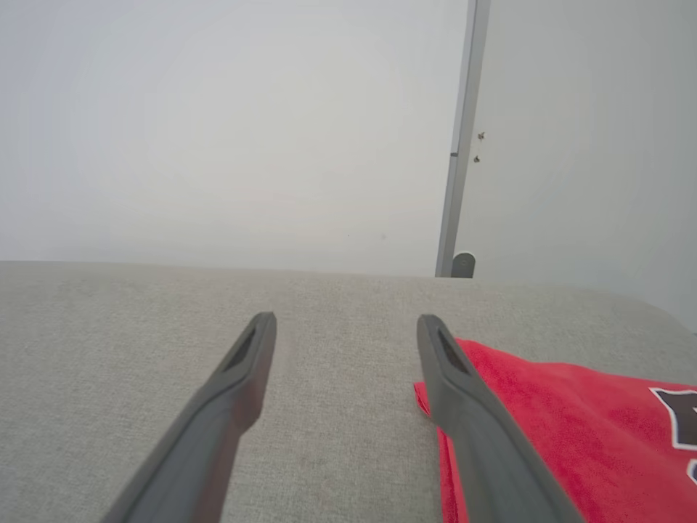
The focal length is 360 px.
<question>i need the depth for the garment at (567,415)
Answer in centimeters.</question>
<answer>21.2 centimeters.</answer>
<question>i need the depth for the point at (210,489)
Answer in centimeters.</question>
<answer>6.5 centimeters.</answer>
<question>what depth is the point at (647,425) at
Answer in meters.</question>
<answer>0.222 meters.</answer>
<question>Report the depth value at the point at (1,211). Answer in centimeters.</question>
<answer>71.4 centimeters.</answer>
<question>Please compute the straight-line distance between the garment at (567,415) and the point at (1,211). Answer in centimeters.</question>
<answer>102.5 centimeters.</answer>
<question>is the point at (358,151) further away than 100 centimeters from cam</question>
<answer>No.</answer>
